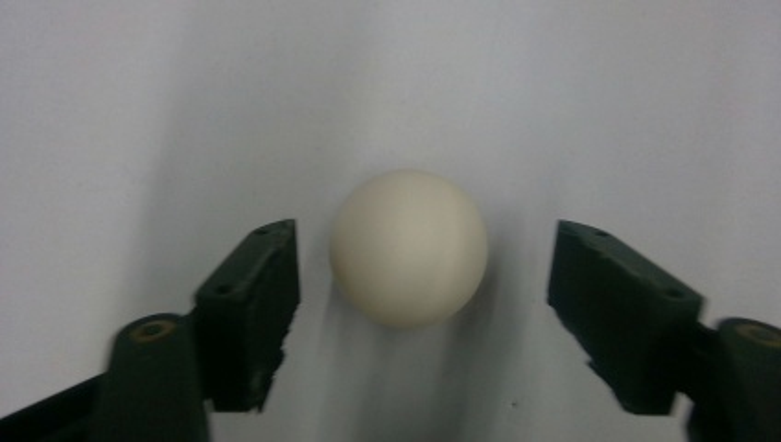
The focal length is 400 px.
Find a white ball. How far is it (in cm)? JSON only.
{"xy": [407, 238], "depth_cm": 9.2}
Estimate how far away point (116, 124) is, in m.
0.149
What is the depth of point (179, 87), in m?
0.148
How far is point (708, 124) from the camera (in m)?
0.125
